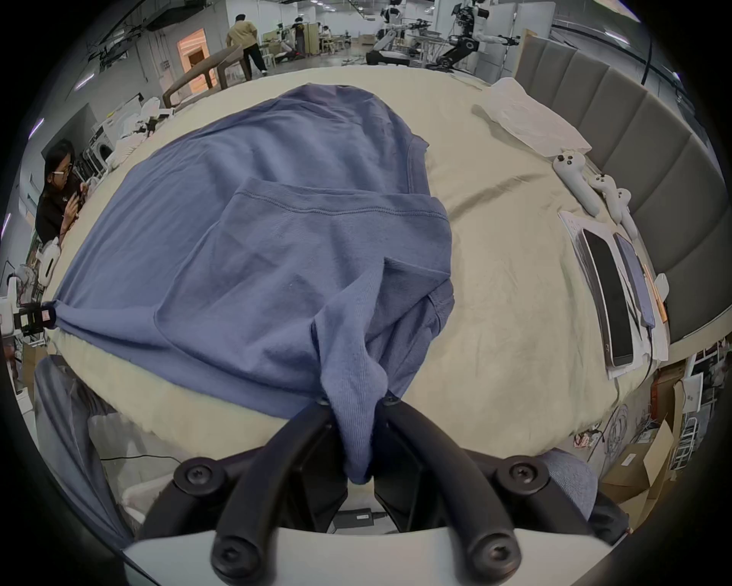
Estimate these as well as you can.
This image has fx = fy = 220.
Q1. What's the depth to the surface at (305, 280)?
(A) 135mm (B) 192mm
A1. (A)

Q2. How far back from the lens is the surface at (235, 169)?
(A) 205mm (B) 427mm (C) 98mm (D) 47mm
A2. (A)

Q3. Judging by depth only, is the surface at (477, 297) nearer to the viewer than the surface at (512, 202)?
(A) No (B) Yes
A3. (B)

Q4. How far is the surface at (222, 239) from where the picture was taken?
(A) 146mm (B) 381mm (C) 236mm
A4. (A)

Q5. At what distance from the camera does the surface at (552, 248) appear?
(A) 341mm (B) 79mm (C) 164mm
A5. (C)

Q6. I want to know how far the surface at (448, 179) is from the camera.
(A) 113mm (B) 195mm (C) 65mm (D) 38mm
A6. (B)

